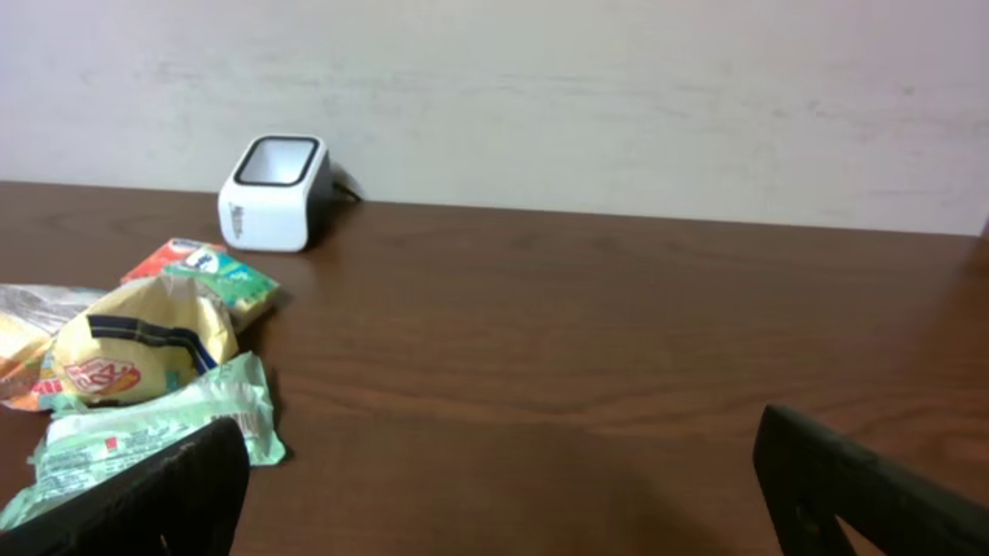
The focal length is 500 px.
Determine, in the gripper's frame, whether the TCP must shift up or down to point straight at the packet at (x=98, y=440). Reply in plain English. Move the gripper down.
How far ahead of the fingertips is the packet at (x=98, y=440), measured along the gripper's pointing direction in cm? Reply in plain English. The packet at (x=98, y=440): 12.5 centimeters.
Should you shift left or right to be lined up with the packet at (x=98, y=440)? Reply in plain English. Should be left.
